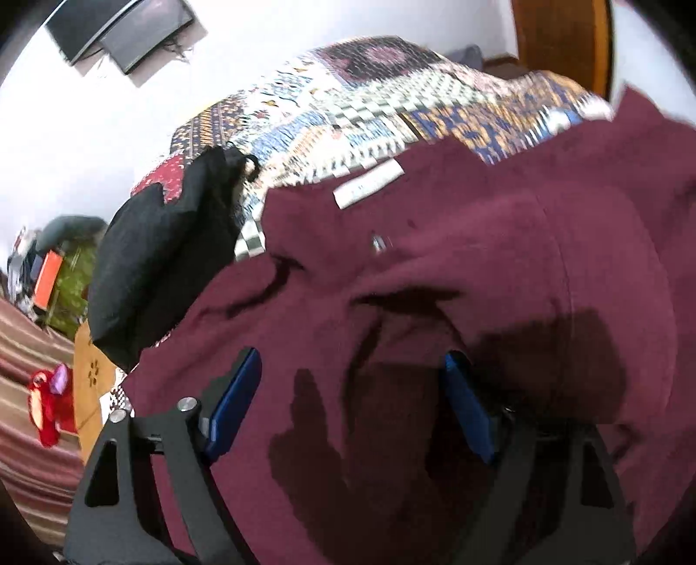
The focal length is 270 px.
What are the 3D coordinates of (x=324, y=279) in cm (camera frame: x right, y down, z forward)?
(-1.6, -0.1, 17.4)

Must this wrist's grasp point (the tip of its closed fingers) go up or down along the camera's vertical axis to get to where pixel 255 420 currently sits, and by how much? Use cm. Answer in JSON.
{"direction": "down", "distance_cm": 4.8}

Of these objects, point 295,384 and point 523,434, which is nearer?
point 523,434

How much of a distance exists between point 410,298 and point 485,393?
0.214 ft

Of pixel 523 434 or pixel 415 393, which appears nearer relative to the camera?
pixel 523 434

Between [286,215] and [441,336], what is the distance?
126mm

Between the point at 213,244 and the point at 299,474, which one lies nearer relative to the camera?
the point at 299,474

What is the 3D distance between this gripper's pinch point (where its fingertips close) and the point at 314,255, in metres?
0.071

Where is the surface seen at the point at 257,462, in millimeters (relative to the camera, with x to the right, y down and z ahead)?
(-51, 102, 119)

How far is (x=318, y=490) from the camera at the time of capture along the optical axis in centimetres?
10.1

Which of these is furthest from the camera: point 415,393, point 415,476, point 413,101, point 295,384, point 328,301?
point 413,101

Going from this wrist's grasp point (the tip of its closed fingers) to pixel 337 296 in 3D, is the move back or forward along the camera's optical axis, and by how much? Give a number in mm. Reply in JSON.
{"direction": "forward", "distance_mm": 31}

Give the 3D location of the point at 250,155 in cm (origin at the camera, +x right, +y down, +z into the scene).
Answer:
(-12.2, -15.5, 28.9)

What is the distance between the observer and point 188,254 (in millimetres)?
209

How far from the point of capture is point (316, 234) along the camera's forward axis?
0.174 metres

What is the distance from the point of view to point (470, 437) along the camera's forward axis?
69 millimetres

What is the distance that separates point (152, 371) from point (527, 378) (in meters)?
0.246

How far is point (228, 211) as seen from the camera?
254 millimetres

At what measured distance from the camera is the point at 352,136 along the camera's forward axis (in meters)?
0.259

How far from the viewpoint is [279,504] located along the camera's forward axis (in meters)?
0.099

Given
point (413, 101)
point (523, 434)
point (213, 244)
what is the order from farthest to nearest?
1. point (413, 101)
2. point (213, 244)
3. point (523, 434)

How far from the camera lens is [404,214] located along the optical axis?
18.8 centimetres

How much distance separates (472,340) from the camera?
116 mm

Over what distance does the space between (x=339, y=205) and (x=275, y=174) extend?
9.4 cm

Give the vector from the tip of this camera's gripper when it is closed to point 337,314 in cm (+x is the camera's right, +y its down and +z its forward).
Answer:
(-0.6, -1.5, 2.3)

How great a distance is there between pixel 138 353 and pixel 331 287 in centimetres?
24.0

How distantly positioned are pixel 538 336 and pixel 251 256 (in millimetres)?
216
